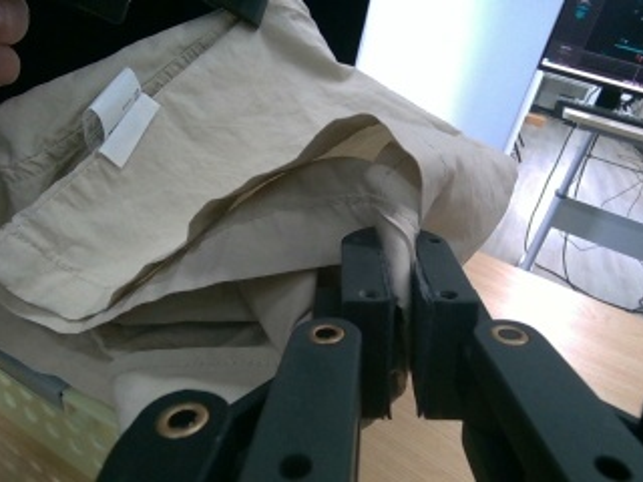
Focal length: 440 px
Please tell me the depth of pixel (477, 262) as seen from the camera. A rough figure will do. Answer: Along the camera's viewing axis, pixel (477, 262) is 50 cm out.
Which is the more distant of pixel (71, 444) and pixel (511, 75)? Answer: Out of pixel (71, 444) and pixel (511, 75), the one further from the camera is pixel (511, 75).
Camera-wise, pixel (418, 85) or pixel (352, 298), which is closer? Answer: Looking at pixel (418, 85) and pixel (352, 298), the camera sits closer to pixel (352, 298).
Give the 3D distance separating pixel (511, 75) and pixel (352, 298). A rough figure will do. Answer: The vector from pixel (511, 75) to pixel (352, 298) has a length of 176 cm.
